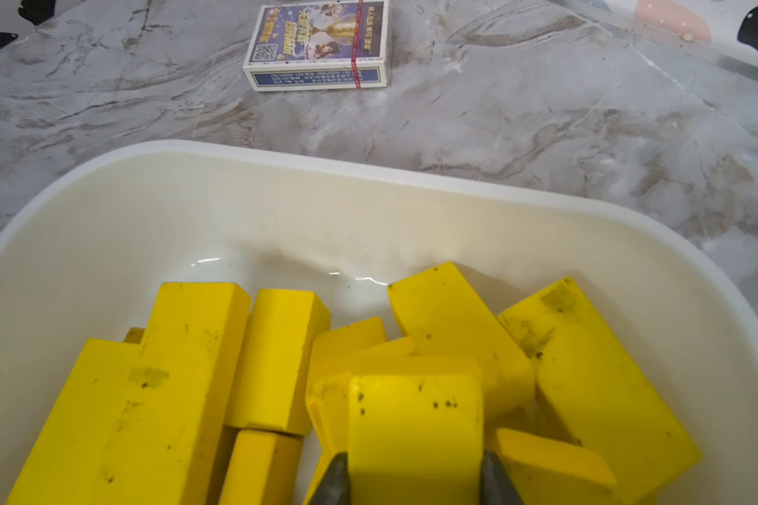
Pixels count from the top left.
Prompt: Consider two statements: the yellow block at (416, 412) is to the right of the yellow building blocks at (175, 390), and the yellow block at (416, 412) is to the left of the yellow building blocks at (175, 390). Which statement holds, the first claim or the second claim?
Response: the first claim

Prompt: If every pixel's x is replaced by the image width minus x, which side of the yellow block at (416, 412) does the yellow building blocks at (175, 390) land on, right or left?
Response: right

